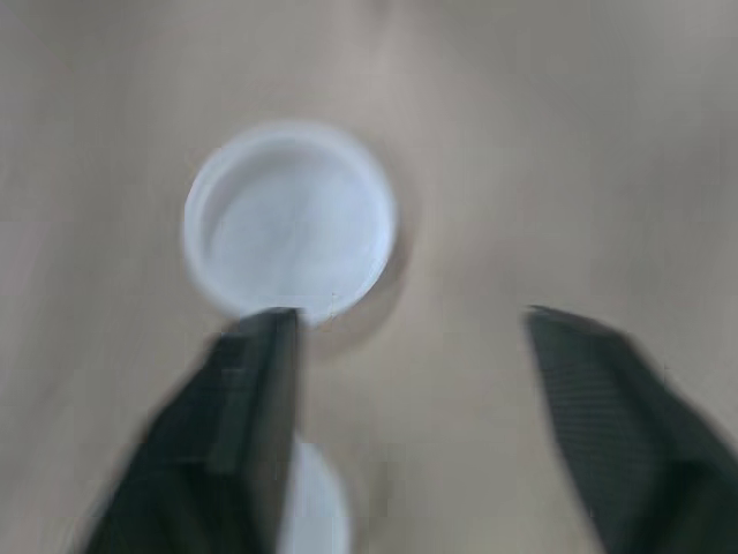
* **point 674,412 camera depth:** 6.4 centimetres.
* **depth to point 280,252:** 15.3 centimetres.
* **estimated depth of point 200,223:** 15.3 centimetres.
* **farther target (point 249,371, point 362,39):** Point 362,39.
* **point 190,202 depth value:** 15.3 centimetres.
